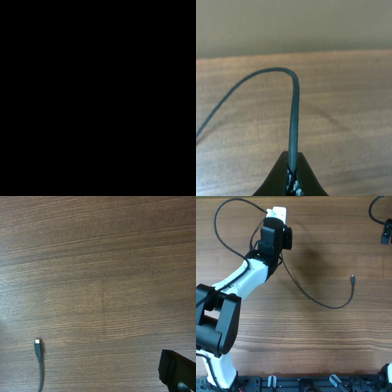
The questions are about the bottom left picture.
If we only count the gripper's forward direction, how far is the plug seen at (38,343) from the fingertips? Along where the gripper points, the separation between its tips and the plug seen at (38,343) is 17.2 centimeters.
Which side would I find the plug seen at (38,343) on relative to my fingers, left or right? To reach the plug seen at (38,343), the hand has to go left.
